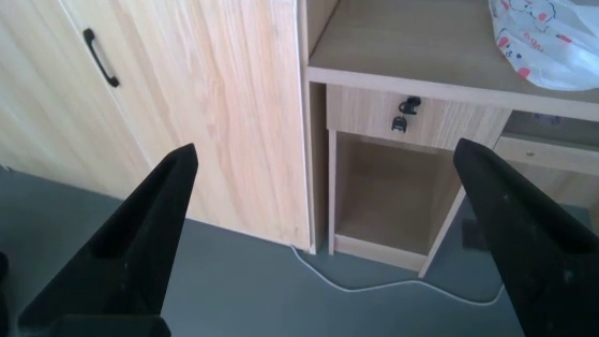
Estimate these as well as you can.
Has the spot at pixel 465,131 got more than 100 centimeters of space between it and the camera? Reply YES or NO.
NO.
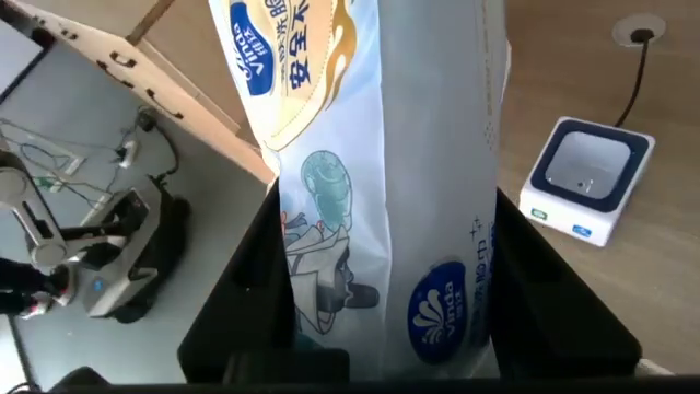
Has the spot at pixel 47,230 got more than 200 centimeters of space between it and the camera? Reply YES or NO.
NO.
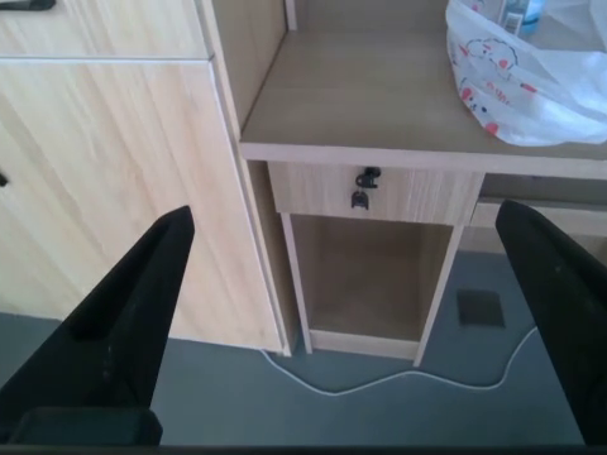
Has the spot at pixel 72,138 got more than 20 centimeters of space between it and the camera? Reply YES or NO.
YES.
